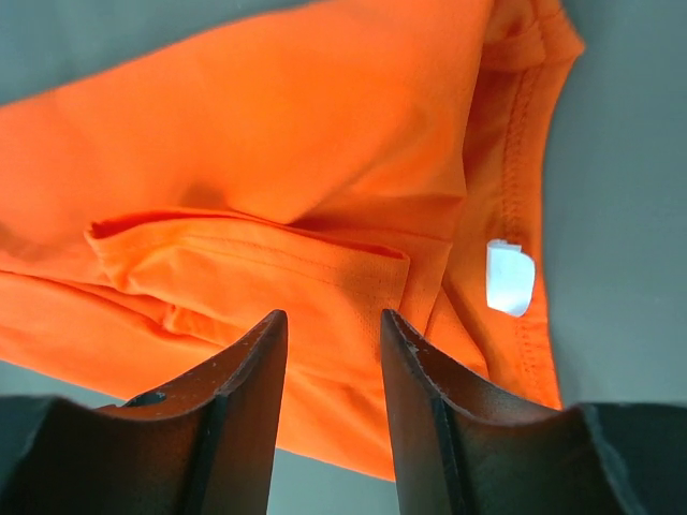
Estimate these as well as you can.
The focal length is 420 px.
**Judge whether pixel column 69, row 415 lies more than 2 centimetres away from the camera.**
yes

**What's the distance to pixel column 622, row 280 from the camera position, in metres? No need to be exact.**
0.15 metres

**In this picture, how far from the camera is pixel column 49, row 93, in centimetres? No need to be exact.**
24 centimetres

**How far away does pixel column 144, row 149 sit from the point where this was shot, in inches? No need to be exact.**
9 inches

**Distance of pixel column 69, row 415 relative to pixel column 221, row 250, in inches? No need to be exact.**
6 inches

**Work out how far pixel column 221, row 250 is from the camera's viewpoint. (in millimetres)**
191 millimetres

